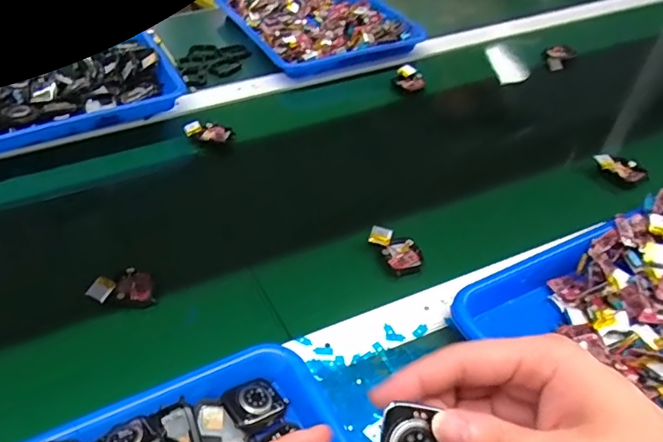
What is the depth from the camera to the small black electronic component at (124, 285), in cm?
46.7
